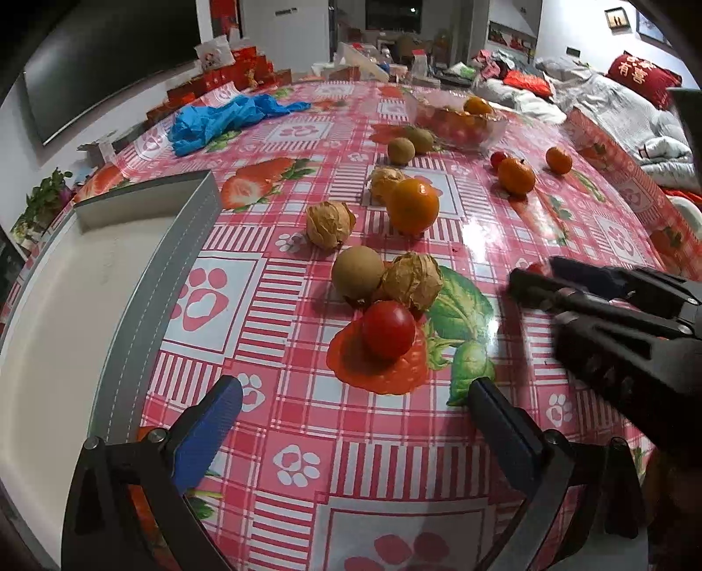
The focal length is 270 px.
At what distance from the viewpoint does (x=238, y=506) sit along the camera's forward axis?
8.2 centimetres

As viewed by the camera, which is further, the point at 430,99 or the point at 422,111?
the point at 430,99

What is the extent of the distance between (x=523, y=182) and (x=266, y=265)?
225mm

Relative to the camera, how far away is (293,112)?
0.318 meters

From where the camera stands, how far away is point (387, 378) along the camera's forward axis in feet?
0.388

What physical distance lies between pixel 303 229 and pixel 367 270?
0.067 metres

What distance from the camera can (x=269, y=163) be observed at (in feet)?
0.736

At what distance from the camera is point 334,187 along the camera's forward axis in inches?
7.86

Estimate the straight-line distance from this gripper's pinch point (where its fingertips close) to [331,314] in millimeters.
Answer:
30

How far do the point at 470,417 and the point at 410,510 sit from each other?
1.96 inches

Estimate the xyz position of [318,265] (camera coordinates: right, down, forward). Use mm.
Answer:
(-20, -20, 154)

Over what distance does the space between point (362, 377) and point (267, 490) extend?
6.6cm

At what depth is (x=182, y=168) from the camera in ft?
0.762

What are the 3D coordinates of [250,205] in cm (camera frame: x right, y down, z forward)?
(-7.7, -7.2, 18.6)

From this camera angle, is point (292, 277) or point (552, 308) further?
point (292, 277)

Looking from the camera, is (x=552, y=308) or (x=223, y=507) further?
(x=552, y=308)

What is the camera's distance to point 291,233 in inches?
6.62

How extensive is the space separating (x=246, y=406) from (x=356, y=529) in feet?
0.235

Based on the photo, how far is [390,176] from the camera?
176 mm

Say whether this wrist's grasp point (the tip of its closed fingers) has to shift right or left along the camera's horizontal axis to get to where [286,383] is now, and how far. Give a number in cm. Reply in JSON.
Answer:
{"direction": "left", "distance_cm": 3.0}

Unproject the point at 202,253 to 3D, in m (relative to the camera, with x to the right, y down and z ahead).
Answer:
(-0.099, -0.031, 0.158)

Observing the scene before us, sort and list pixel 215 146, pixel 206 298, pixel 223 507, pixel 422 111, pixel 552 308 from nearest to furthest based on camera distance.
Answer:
1. pixel 223 507
2. pixel 552 308
3. pixel 206 298
4. pixel 422 111
5. pixel 215 146

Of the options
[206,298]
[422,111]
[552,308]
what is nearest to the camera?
[552,308]

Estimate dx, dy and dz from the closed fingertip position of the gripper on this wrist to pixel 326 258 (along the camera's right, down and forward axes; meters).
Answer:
(-0.015, -0.059, 0.026)

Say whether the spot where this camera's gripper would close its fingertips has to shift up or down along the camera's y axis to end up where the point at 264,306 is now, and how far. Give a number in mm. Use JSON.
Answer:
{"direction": "up", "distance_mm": 32}

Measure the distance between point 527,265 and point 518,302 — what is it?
3.8cm

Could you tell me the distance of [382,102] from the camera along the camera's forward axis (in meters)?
0.358
